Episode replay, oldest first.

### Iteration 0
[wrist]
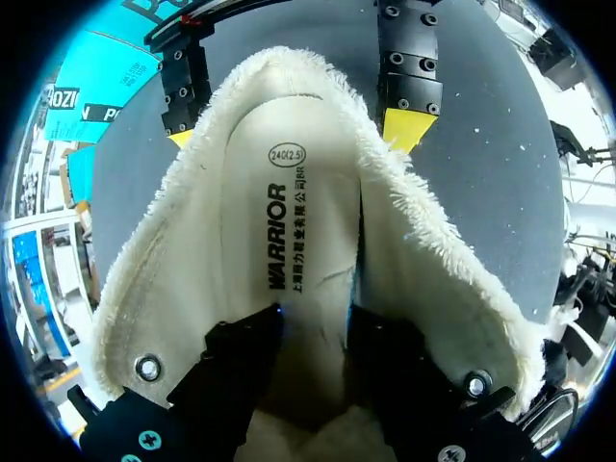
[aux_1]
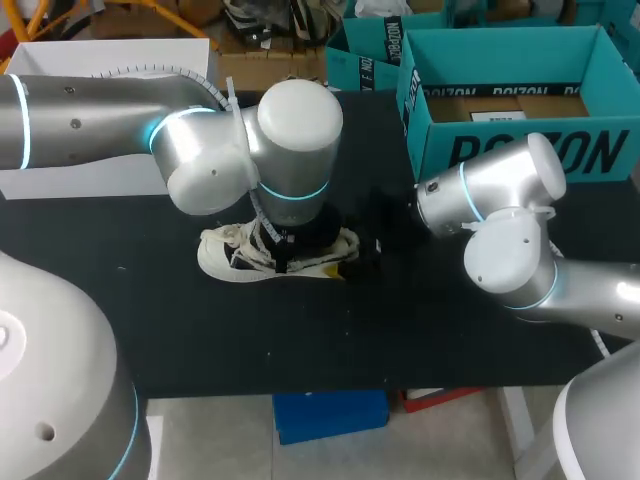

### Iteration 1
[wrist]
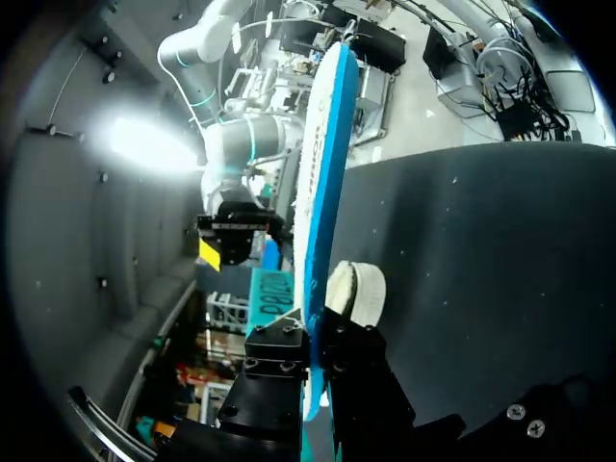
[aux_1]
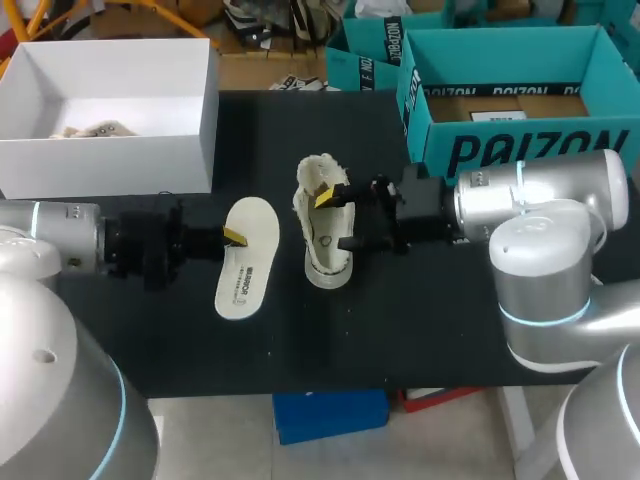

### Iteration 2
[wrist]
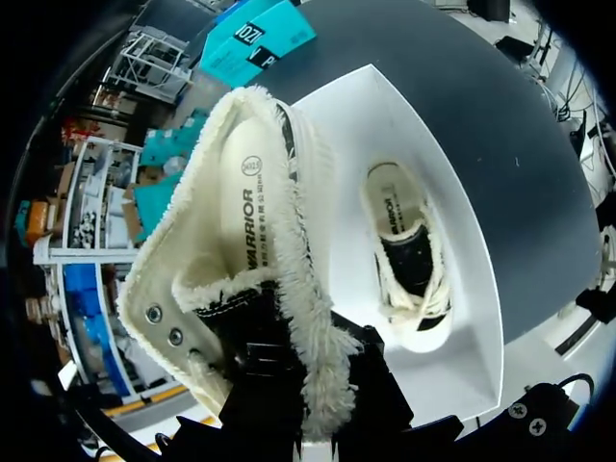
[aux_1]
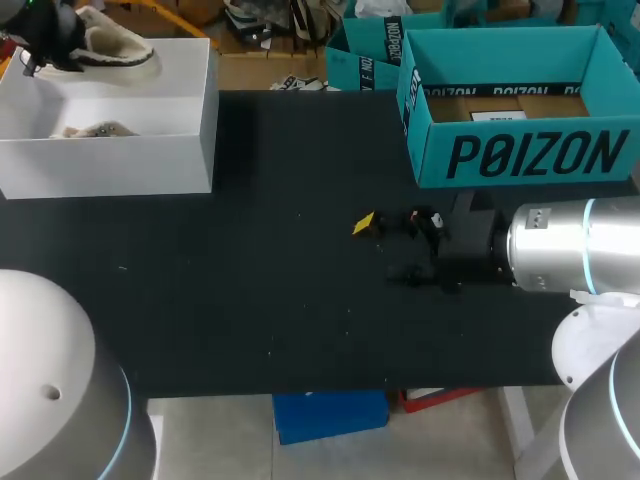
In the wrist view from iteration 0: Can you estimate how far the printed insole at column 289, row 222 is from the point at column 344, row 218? 2.6cm
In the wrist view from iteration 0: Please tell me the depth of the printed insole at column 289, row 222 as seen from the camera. 9.6cm
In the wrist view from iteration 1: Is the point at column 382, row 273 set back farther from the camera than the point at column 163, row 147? Nope
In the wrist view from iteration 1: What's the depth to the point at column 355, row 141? 204.3cm
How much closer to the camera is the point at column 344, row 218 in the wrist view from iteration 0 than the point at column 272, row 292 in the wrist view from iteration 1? 51.8cm
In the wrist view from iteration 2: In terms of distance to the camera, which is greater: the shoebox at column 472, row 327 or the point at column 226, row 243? The shoebox at column 472, row 327
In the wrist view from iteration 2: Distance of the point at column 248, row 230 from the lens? 9.5cm
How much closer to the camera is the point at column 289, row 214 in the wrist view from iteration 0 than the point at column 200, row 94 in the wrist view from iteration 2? 182.8cm
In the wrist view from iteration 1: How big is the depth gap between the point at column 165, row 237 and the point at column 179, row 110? 121.7cm
